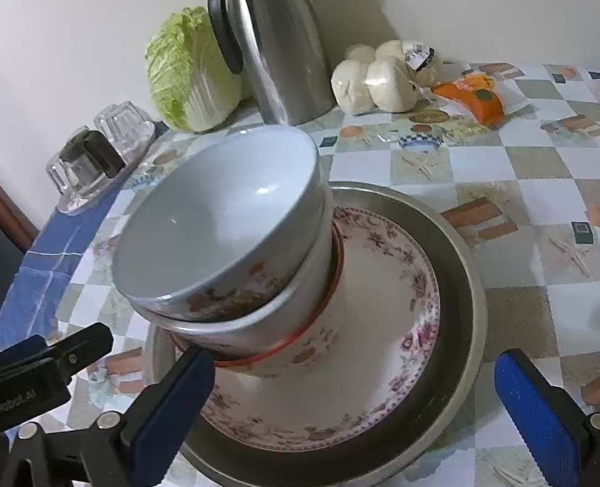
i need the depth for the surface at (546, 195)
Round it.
About 26 centimetres.
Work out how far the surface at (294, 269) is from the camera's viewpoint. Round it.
About 13 centimetres.
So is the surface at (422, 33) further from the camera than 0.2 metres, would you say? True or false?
True.
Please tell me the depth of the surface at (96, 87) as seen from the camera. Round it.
About 63 centimetres.
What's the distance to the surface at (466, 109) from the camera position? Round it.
About 38 centimetres.
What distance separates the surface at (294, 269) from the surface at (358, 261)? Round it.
About 12 centimetres.
